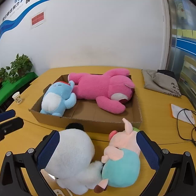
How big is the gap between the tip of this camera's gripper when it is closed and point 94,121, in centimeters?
15.1

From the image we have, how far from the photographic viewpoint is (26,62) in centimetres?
91.9

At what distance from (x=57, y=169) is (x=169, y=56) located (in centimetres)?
111.6

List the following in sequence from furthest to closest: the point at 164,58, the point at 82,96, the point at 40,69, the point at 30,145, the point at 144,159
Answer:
the point at 40,69 → the point at 164,58 → the point at 82,96 → the point at 30,145 → the point at 144,159

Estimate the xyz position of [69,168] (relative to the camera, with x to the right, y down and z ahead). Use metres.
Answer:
(-0.062, 0.152, 0.150)

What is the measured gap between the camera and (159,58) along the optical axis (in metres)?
0.722

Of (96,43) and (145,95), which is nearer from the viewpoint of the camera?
(145,95)

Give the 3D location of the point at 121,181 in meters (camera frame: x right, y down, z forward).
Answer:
(0.051, 0.175, 0.131)

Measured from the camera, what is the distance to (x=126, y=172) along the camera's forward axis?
14.2 centimetres

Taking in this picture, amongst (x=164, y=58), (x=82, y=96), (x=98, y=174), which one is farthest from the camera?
(x=164, y=58)

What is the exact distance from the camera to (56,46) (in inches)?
33.37

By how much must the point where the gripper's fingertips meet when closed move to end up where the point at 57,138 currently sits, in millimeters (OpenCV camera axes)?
(-50, 2, -31)

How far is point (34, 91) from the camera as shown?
603 millimetres

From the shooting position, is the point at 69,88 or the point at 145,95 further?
the point at 145,95

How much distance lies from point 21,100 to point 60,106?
1.448ft

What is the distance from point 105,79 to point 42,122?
353 millimetres

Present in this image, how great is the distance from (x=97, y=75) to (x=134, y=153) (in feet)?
1.268

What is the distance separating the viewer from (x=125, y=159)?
0.164m

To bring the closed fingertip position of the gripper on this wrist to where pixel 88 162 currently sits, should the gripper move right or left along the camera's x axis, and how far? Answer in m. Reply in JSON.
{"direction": "left", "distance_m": 0.024}

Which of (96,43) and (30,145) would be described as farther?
(96,43)

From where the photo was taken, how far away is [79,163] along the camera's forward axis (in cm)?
16.7

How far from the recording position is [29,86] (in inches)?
27.25

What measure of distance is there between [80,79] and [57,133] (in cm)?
40.0

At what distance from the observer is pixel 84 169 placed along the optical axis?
0.171 m

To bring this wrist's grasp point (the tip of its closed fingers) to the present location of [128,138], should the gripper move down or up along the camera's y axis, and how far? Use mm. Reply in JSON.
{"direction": "down", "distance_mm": 58}

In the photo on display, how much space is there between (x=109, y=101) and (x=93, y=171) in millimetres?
277

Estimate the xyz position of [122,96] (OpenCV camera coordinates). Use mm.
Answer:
(102, -9, 384)
